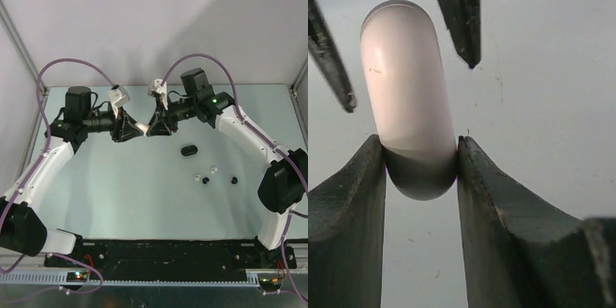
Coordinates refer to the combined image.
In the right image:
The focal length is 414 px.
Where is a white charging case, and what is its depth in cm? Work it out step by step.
Position in the image: (408, 97)
Endpoints: (390, 0), (426, 199)
Size in pixels = sqrt((426 - 390)**2 + (199 - 0)**2) = 202 px
True size ~ 6.3 cm
Distance from the camera = focal length * true size / size in pixels = 414 * 6.3 / 202 = 12.9 cm
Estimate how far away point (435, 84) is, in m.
0.12
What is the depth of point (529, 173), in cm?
38.3
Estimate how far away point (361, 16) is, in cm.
45.5
